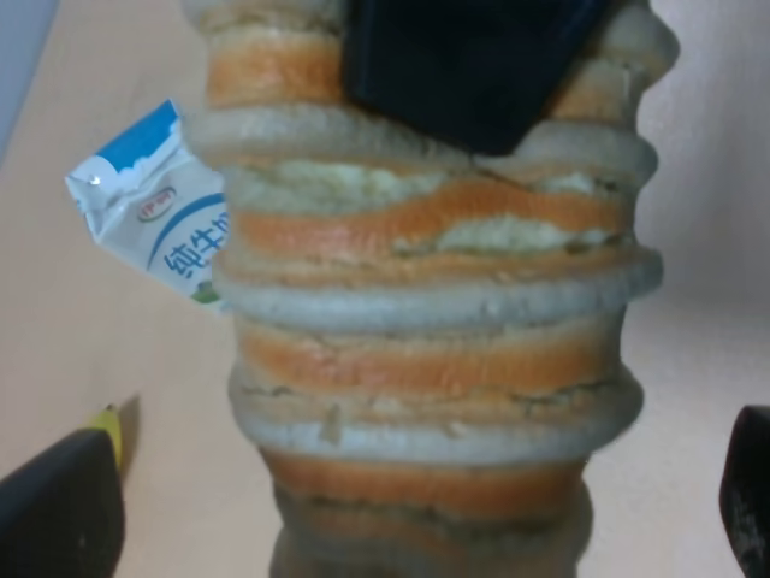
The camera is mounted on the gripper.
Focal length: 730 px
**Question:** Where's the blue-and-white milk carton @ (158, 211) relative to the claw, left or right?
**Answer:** left

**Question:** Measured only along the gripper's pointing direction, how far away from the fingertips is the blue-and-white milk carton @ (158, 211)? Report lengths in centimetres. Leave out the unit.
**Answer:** 23

